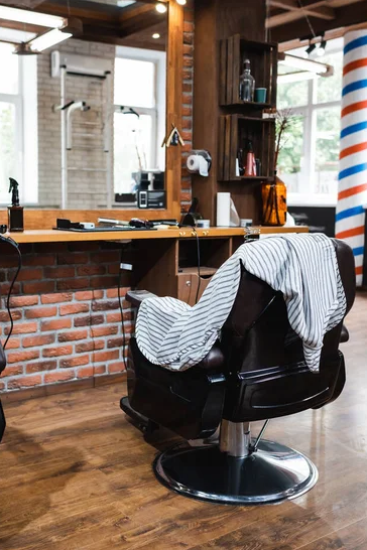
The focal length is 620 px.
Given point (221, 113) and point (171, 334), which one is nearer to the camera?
point (171, 334)

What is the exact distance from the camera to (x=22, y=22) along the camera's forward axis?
11.2 ft

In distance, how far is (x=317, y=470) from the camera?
96.1 inches

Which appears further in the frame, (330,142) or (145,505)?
(330,142)

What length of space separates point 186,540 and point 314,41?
7.34 meters

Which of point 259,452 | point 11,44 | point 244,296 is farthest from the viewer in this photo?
point 11,44

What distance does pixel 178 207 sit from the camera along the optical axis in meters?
3.89

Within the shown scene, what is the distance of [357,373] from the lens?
12.6ft

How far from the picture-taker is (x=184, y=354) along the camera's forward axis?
2007 mm

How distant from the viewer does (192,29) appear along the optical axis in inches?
153

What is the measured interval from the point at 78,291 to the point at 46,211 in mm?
478

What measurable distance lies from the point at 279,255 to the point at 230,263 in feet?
0.49

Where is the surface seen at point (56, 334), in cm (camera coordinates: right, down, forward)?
(-69, 33, 340)

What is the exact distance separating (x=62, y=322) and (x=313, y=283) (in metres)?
1.85

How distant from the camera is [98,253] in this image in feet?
11.6

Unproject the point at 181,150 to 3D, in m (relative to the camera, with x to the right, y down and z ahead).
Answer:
(-0.01, -0.78, 3.89)

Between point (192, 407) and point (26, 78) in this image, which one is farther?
point (26, 78)

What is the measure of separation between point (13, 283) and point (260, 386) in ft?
5.12

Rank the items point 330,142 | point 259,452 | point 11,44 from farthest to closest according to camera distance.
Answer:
point 330,142
point 11,44
point 259,452

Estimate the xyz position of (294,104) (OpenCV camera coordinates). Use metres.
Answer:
(1.76, -2.70, 9.80)

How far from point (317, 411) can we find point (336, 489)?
882 millimetres

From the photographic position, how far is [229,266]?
1868 mm

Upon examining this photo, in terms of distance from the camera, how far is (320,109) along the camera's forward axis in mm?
9450
